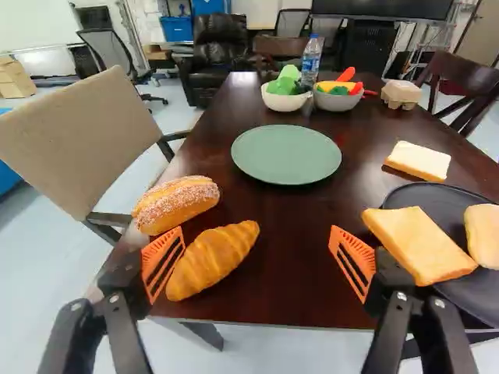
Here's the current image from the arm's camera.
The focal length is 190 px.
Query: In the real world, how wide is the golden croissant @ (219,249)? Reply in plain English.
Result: It's about 5.8 centimeters across.
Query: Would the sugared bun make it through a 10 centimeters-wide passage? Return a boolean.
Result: true
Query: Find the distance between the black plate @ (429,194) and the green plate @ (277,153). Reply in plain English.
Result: The distance is about 30.3 centimeters.
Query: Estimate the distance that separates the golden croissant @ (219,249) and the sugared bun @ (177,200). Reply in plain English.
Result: My estimate is 10.4 centimeters.
